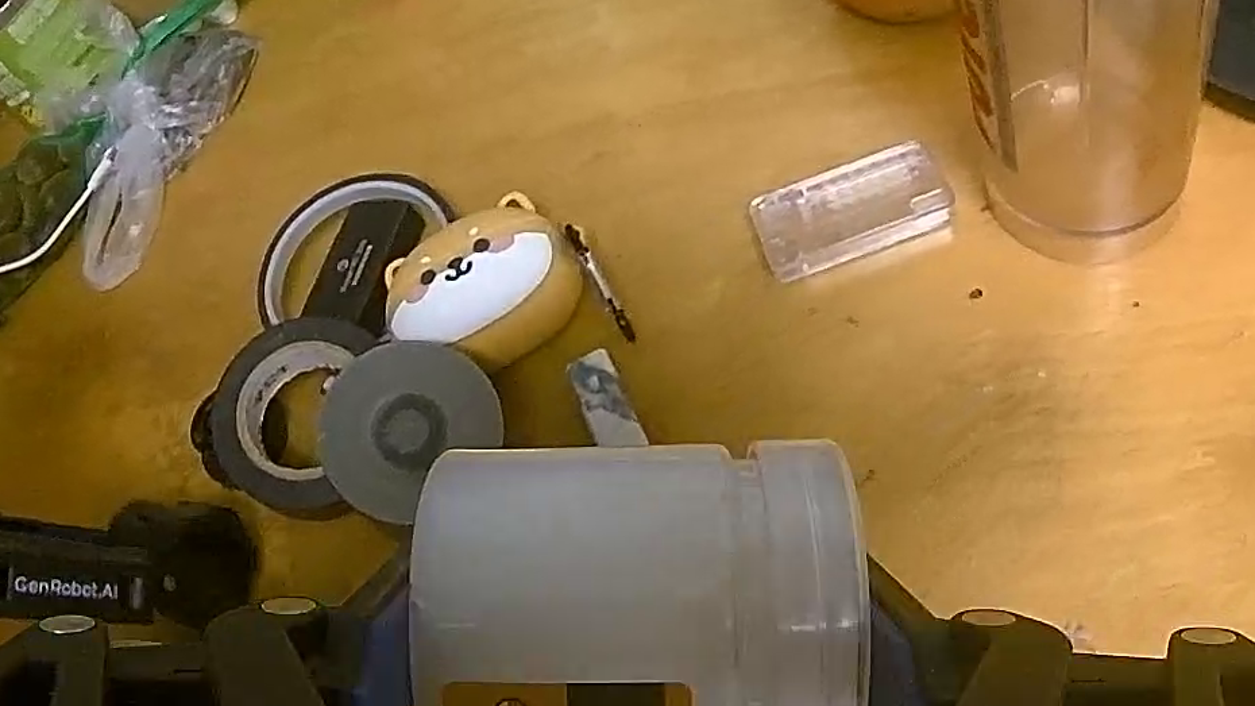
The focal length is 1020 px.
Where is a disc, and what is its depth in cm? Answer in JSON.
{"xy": [410, 431], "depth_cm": 30.2}
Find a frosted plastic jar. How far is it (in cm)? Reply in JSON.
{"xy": [628, 605], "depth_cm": 11.5}
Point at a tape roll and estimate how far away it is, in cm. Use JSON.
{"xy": [277, 421], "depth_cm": 37.7}
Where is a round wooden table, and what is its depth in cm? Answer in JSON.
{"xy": [1124, 415], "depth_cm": 27.9}
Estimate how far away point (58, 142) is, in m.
0.518
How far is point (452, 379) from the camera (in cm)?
30.8
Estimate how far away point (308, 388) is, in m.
0.393
